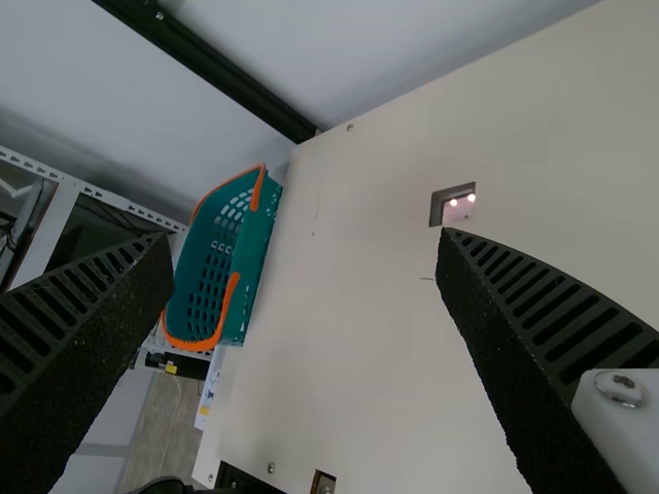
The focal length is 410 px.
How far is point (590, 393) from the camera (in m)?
0.054
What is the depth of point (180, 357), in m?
1.462
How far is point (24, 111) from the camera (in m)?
1.032
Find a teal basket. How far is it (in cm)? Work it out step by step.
Pixel: (207, 313)
Opposite edges: (197, 350), (242, 174)
Size in the image = sqrt((242 - 197)^2 + (350 - 174)^2) = 182 px
Real size ≈ 38.3 cm
Depth = focal length * real size / size in the image = 410 * 38.3 / 182 = 86.3 cm
